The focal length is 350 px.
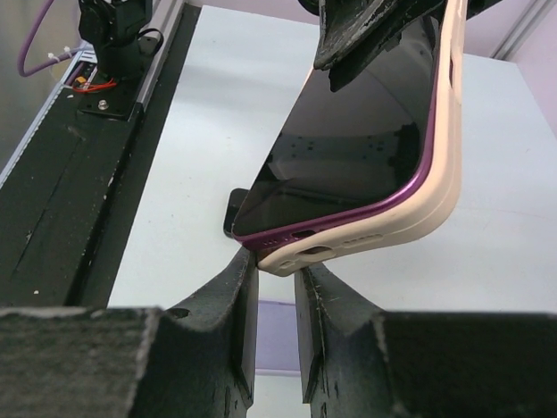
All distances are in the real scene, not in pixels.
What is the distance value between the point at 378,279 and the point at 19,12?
735 mm

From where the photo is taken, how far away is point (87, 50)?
569mm

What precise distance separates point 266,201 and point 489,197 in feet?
1.752

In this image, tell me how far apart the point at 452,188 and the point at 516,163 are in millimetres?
633

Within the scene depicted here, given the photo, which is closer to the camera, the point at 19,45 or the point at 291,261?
the point at 291,261

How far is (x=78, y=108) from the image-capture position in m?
0.496

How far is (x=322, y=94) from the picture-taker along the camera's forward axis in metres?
0.140

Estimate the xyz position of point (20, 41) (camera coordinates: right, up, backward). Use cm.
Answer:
(-41.8, 27.1, -56.3)

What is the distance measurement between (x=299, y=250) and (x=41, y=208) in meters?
0.414

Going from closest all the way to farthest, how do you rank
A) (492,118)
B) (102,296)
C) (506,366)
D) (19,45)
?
(506,366), (102,296), (19,45), (492,118)

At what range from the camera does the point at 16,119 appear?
0.476 metres

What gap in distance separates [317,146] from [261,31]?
660 millimetres

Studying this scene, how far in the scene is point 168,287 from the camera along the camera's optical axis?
38.4cm

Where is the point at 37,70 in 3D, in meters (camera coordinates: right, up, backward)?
(-0.354, 0.203, -0.508)

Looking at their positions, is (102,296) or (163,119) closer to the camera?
(102,296)

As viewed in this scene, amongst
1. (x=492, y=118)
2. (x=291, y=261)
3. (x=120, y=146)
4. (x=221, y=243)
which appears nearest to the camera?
(x=291, y=261)

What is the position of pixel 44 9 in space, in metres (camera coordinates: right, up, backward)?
(-0.273, 0.232, -0.404)

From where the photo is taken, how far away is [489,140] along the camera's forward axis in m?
0.614

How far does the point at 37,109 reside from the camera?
492 mm

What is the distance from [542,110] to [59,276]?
871mm

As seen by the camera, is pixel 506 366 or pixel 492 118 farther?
pixel 492 118

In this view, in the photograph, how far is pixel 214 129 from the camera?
1.716 feet

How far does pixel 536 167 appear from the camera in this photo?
0.594 meters
